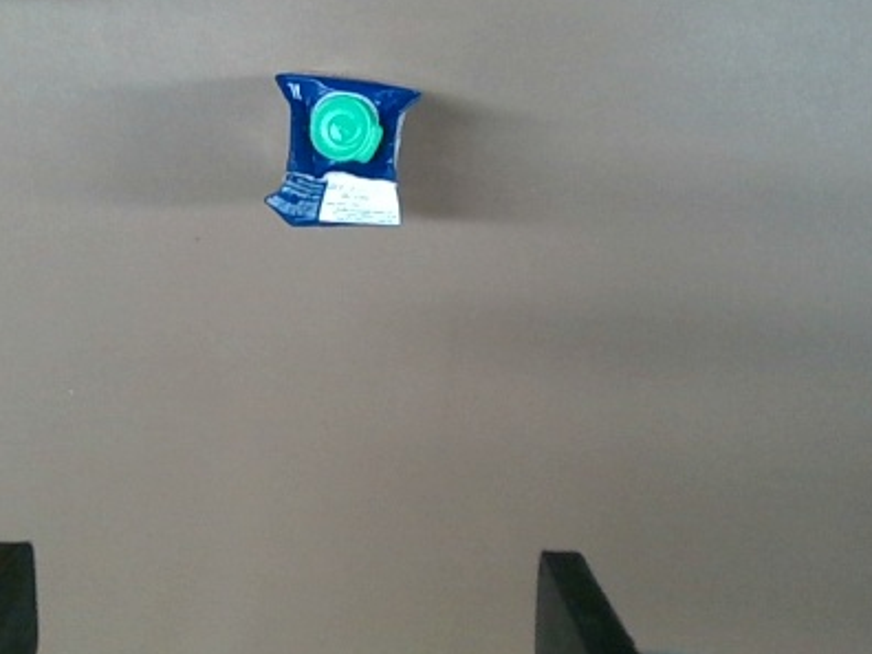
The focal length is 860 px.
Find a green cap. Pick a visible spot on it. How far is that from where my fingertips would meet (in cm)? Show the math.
Where the fingertips would meet: pixel (288, 598), depth ≈ 16.4 cm
Green cap: pixel (346, 133), depth ≈ 40.5 cm
Ahead = object depth − fingertip depth = 40.5 − 16.4 = 24.1 cm
Right of the fingertips ≈ 1.3 cm
Down from the fingertips ≈ -13.0 cm
Total distance = √(ahead² + right² + down²) = √(24.1² + 1.3² + (-13.0)²) = 27.4 cm
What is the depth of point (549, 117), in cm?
59.6
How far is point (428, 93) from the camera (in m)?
0.593
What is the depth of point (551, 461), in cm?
65.4
